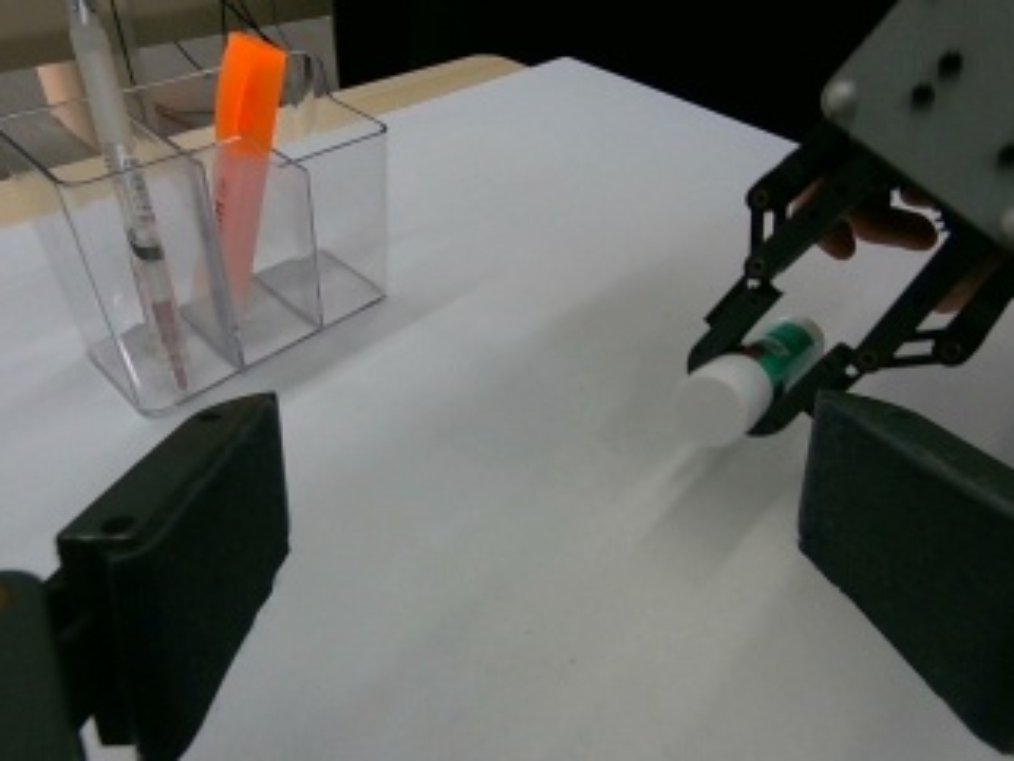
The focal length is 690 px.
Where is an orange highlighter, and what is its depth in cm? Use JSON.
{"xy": [255, 58], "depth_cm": 25.4}
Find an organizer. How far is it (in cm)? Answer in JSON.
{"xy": [321, 245], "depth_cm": 29.0}
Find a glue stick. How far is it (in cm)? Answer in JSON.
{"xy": [736, 385], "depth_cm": 22.4}
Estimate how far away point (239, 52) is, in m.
0.26
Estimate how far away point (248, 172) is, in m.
0.25
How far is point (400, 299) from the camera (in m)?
0.34
